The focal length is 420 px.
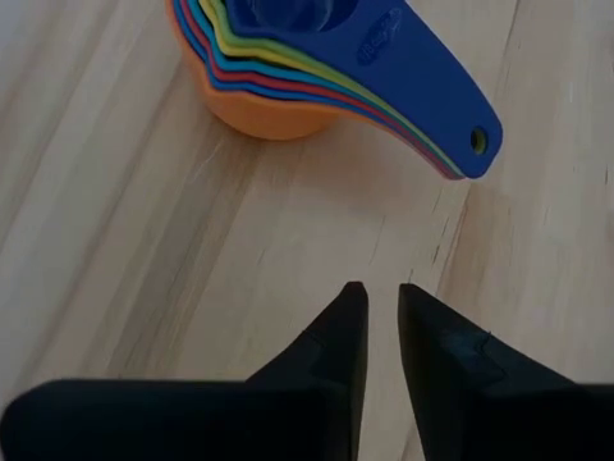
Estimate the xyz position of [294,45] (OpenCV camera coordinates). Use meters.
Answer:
(-0.004, -0.062, 0.140)

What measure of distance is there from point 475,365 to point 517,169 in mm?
201

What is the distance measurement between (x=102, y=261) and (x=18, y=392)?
5.9 cm

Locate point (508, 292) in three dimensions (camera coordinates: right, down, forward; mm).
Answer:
(111, 34, 217)

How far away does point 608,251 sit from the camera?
0.231 meters

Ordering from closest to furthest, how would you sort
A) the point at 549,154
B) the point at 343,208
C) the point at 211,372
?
1. the point at 211,372
2. the point at 343,208
3. the point at 549,154

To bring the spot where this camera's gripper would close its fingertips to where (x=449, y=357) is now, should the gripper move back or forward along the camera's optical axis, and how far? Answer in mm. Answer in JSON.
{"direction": "back", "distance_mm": 41}

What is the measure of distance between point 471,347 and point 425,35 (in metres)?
0.125

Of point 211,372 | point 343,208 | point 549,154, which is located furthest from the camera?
point 549,154

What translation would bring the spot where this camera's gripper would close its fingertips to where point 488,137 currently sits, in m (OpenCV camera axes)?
(0.051, -0.058, 0.053)

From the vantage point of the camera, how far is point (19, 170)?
19.0cm

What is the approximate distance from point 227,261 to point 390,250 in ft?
0.265

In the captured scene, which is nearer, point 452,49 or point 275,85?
point 275,85

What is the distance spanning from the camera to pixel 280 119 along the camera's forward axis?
0.175 m

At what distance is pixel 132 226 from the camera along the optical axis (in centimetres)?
19.3

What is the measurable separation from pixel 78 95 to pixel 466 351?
0.202 meters

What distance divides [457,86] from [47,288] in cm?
18.6

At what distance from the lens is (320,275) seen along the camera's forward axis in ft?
0.664

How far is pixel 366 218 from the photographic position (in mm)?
210

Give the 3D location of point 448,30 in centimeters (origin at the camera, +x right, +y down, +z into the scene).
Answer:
(8.3, -11.8, 23.6)

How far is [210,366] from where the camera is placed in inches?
7.43

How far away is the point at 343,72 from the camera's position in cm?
14.3

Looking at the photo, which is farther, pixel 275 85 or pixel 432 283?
pixel 432 283

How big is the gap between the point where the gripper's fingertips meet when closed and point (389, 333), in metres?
0.102

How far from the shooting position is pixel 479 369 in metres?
0.061

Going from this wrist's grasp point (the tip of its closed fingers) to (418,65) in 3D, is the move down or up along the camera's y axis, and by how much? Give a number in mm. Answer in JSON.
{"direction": "up", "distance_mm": 80}
